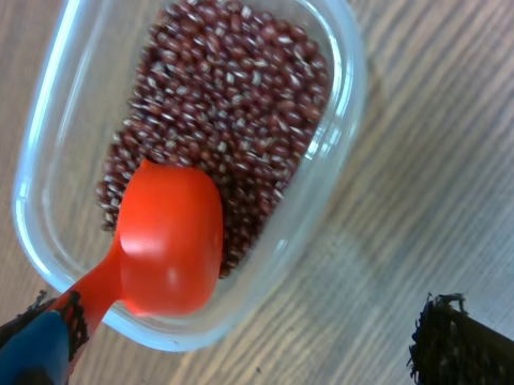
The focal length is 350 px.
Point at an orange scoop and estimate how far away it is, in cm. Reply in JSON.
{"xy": [155, 273], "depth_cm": 13.4}
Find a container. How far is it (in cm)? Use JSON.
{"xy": [87, 80], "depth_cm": 14.6}
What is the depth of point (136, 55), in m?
0.16
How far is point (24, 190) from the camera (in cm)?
14.7
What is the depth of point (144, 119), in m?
0.17
